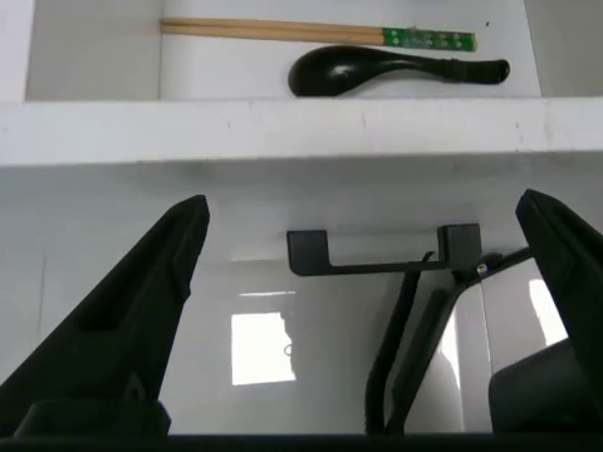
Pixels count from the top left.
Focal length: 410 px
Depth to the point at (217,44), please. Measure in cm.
Around 31cm

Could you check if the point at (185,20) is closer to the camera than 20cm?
Nope

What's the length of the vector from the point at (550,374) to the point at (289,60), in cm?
Around 38cm

